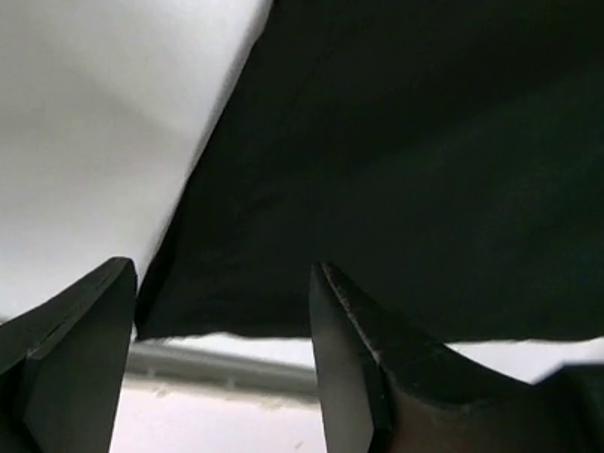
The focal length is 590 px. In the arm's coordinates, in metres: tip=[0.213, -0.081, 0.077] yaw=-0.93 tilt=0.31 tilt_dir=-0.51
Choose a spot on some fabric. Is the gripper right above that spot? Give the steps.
Fabric: pixel (477, 117)
Where the gripper would land: (171, 120)
Offset right in the image ~ 0.115 m
Offset up in the image ~ -0.016 m
Image right, in the arm's axes = (cos(yaw), sin(yaw)) = (cos(-0.93), sin(-0.93)) = (0.598, -0.802)
Image up, in the arm's axes = (-sin(yaw), cos(yaw)) = (0.802, 0.598)
Move = offset right * image right + offset up * image up = 0.115 * (0.598, -0.802) + (-0.016) * (0.802, 0.598) = (0.056, -0.102) m
Goal = tip + move = (0.213, -0.081) + (0.056, -0.102) = (0.269, -0.183) m
Distance to move = sqrt(0.056**2 + (-0.102)**2) = 0.116 m
Lined up (within 0.02 m)? 0.116 >= 0.02, so no
